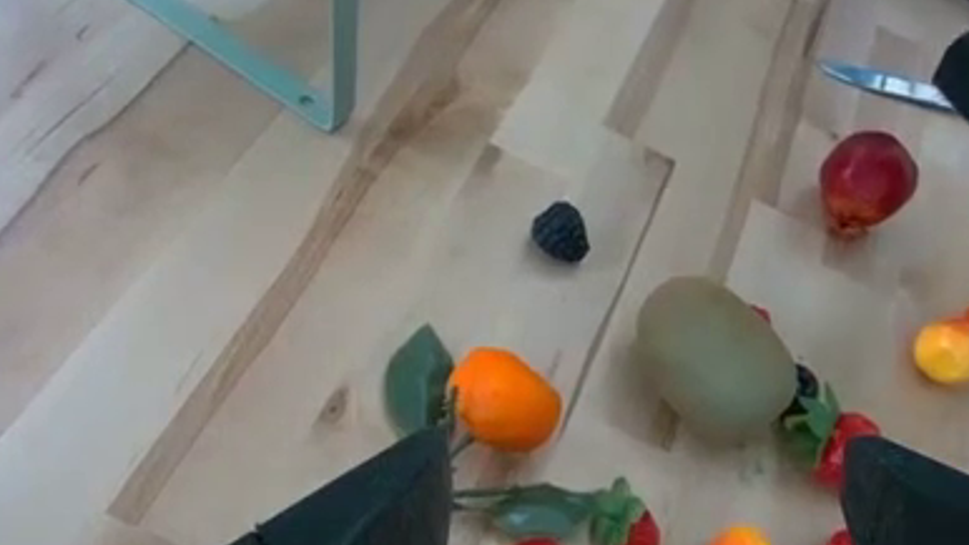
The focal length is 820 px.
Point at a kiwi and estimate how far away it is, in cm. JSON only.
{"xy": [716, 357], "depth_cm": 31.8}
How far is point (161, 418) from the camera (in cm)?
28.9
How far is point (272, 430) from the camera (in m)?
0.297
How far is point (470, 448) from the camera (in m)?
0.311
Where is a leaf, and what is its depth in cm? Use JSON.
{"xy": [417, 380], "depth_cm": 31.6}
